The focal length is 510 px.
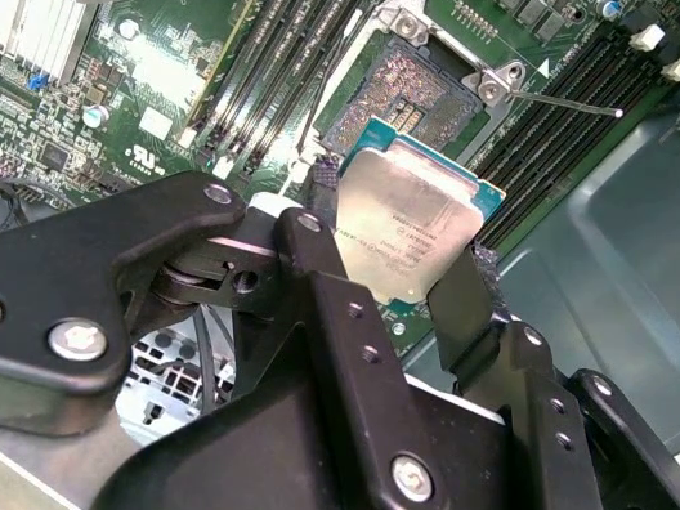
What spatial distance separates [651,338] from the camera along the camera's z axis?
0.171 m

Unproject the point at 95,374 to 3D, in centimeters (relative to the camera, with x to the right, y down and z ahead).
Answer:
(-2.8, 1.4, 5.9)

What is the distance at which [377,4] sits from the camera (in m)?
0.214

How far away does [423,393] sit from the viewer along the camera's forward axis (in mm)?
88

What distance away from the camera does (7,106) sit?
0.247 metres

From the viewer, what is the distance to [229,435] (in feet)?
0.206

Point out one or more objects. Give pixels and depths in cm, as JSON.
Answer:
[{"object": "cpu", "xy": [408, 226], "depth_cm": 14.5}, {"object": "open socket", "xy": [411, 90], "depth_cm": 23.0}]

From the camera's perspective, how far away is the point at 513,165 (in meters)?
0.245

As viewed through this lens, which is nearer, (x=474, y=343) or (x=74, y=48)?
(x=474, y=343)

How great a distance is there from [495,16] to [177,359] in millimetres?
265

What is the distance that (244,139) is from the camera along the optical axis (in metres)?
0.244

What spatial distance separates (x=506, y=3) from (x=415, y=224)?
0.122 metres

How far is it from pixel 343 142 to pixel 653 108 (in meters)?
0.143

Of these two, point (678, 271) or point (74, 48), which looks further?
point (74, 48)

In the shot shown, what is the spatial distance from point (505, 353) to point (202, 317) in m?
0.187

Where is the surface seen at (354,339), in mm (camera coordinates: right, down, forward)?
(2, 13, 80)

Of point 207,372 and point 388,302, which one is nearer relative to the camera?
point 388,302

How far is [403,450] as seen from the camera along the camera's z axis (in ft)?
0.210
